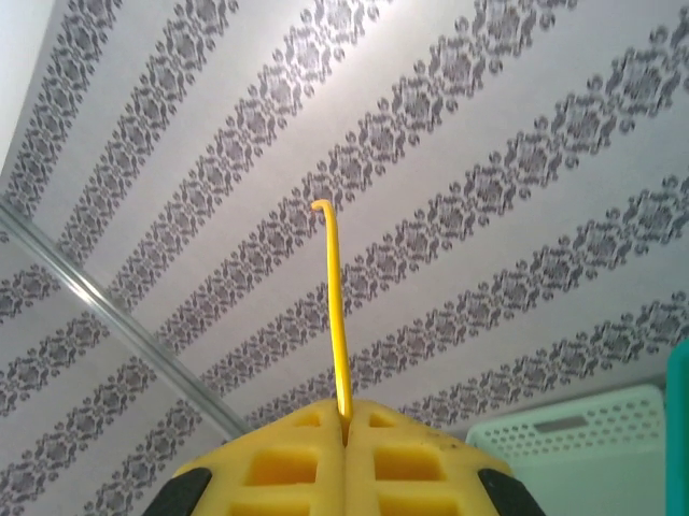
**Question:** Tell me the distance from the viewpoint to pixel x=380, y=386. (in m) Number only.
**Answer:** 0.746

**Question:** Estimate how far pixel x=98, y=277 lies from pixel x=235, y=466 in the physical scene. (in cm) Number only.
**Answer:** 95.4

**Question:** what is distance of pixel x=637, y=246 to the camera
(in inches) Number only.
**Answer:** 19.1

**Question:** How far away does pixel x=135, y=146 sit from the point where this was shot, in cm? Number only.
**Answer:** 67.8

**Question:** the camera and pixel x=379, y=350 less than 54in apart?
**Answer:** Yes

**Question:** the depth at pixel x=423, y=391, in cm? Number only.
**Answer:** 71.6

